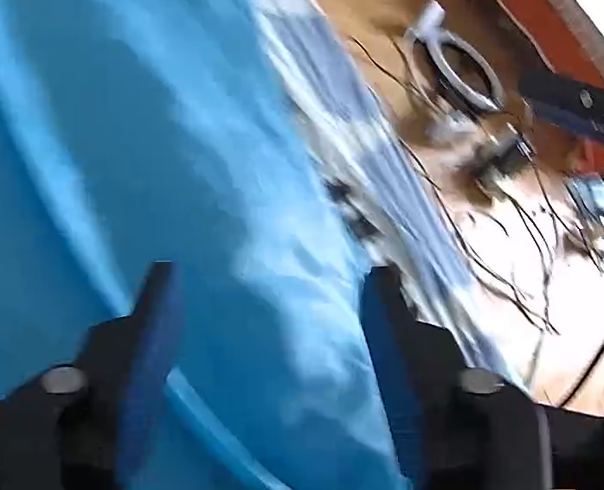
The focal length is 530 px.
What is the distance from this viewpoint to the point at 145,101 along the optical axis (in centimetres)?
29.4

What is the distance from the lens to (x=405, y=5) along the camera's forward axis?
1.27 m

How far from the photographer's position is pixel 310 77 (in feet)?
1.34

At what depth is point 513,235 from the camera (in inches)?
39.98

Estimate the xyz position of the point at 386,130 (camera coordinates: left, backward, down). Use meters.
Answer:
(-0.070, -0.429, -0.093)

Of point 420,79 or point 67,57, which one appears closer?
point 67,57

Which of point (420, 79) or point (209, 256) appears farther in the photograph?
point (420, 79)

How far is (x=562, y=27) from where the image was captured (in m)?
1.31

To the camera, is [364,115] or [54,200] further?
[364,115]

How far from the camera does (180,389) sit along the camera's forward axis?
24.1 cm

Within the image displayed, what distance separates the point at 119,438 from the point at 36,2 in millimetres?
323

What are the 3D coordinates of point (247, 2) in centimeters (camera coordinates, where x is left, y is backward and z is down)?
(4.3, -38.7, -19.1)

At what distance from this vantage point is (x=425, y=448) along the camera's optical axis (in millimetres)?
78

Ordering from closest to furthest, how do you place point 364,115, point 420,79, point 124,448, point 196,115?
point 124,448
point 196,115
point 364,115
point 420,79

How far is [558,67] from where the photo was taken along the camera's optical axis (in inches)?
53.89

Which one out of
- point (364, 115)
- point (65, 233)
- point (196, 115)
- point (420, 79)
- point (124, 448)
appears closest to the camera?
point (124, 448)

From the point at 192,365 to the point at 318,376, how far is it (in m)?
0.06

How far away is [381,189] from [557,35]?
1.29m

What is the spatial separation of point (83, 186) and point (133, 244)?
0.137 feet

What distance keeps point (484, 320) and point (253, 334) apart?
20.7 cm

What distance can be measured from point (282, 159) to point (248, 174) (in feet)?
0.13

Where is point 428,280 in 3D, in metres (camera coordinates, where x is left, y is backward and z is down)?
(-0.091, -0.377, 0.027)

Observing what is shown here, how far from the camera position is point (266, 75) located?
371 mm
